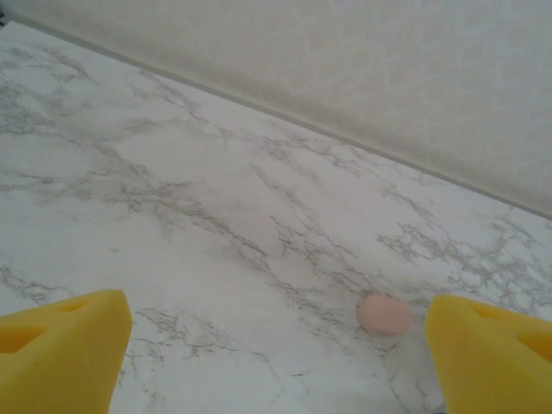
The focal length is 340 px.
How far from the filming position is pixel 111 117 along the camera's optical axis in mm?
419

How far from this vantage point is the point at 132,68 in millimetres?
479

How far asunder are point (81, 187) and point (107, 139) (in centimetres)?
7.5

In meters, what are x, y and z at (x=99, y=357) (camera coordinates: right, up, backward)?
(-0.042, -0.037, -0.081)

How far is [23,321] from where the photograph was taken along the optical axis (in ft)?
0.233

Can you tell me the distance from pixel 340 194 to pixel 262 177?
117mm

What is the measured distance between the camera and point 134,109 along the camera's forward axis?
0.439 metres

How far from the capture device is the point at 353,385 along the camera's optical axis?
343mm

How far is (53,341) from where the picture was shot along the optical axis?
0.211 feet

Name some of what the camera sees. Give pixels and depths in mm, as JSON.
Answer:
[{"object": "wall", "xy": [388, 70], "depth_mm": 473}]

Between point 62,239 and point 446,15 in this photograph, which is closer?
point 62,239

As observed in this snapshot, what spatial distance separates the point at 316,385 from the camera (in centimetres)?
33.1

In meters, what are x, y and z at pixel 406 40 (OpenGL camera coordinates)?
(0.173, 0.217, -0.436)

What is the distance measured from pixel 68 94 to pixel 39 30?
0.458ft

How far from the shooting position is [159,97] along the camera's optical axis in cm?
46.5

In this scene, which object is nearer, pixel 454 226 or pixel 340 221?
pixel 340 221

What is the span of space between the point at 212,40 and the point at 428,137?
37.7 centimetres

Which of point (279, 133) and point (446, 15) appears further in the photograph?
point (279, 133)
